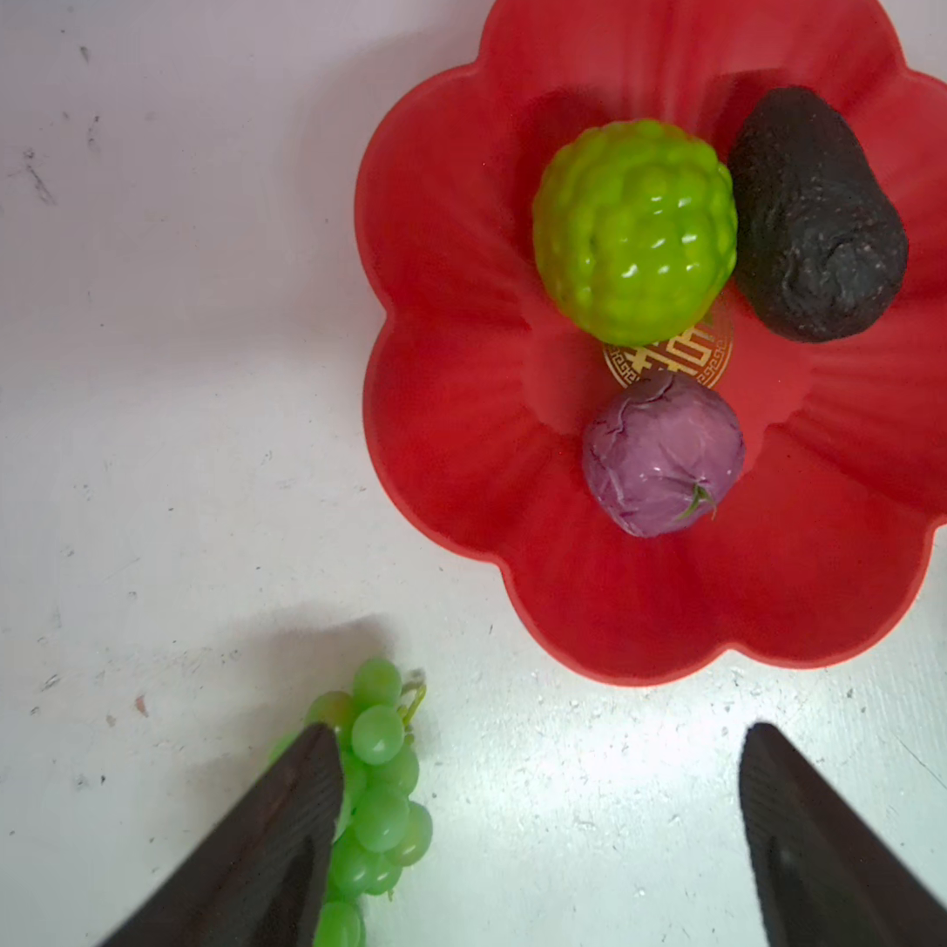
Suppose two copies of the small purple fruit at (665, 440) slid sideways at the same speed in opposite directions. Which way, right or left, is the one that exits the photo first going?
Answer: Right.
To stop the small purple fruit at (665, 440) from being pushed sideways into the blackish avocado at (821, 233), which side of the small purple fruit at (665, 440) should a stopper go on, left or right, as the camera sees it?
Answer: Right.
